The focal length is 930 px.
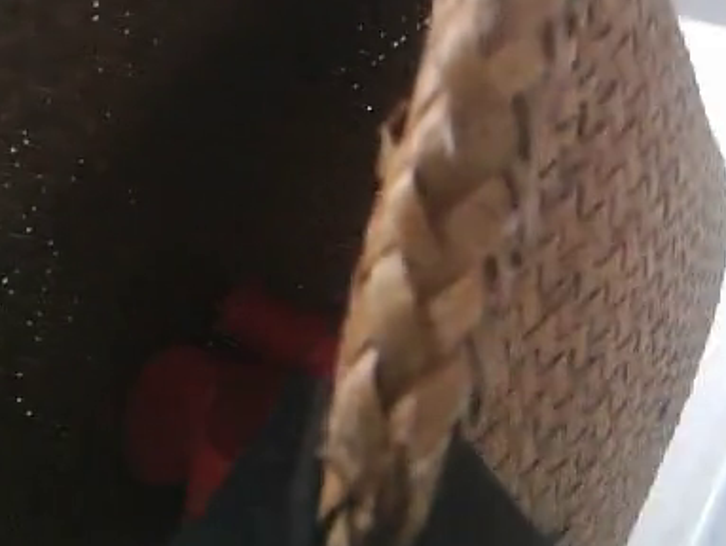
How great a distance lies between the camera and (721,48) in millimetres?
716

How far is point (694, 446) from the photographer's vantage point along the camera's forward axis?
486 millimetres

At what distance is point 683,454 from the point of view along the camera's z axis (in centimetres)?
48.4

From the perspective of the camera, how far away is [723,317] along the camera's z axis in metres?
0.540

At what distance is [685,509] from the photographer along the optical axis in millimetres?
465
